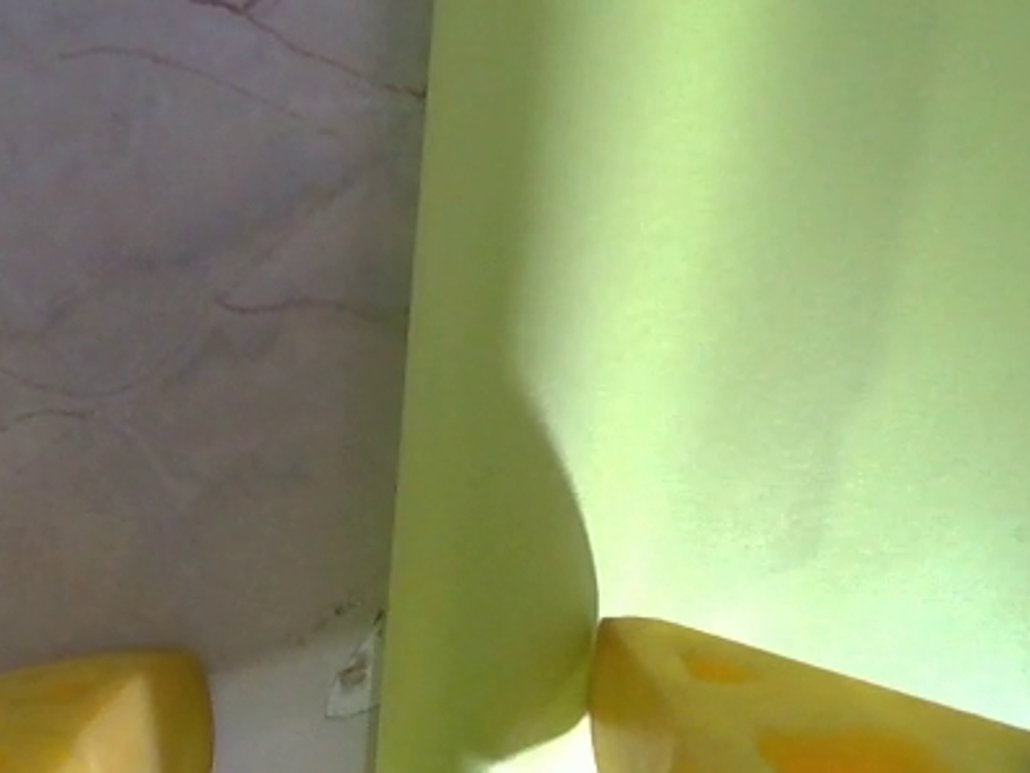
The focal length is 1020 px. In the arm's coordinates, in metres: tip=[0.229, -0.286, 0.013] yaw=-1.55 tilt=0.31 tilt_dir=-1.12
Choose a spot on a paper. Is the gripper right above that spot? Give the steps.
Paper: at (810, 322)
Where the gripper would land: (375, 674)
Error right in the image ≈ 0.041 m
Error up in the image ≈ 0.030 m
Image right, in the arm's axes = (cos(yaw), sin(yaw)) = (cos(-1.55), sin(-1.55)) = (0.021, -1.000)
Image up, in the arm's axes = (-sin(yaw), cos(yaw)) = (1.000, 0.021)
Move = error right * image right + error up * image up = 0.041 * (0.021, -1.000) + 0.030 * (1.000, 0.021) = (0.031, -0.040) m
Target = tip + move = (0.229, -0.286) + (0.031, -0.040) = (0.260, -0.326) m
Distance to move = sqrt(0.031^2 + (-0.040)^2) = 0.051 m
Lined up (within 0.02 m)? 0.051 >= 0.02, so no
